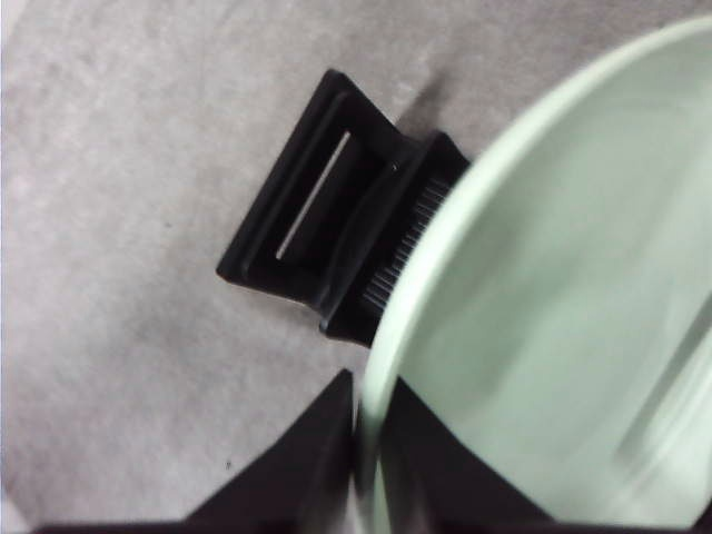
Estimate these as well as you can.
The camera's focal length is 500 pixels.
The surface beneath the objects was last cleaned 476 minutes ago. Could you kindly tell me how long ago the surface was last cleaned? The surface was last cleaned 476 minutes ago.
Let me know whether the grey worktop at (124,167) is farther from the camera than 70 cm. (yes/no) No
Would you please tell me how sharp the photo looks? Somewhat soft, with blurry areas close up
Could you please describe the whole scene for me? A large, pale green round dish fills much of the right side, with the dark tips of a gripper at its rim near the bottom. Partly hidden behind the dish is a black object with a slot and rows of thin lines, on a mottled grey surface.
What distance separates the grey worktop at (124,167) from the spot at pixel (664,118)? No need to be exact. Around 38 cm
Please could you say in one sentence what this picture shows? The picture shows a dark gripper at the rim of a pale green round dish, beside a black object on a grey surface.
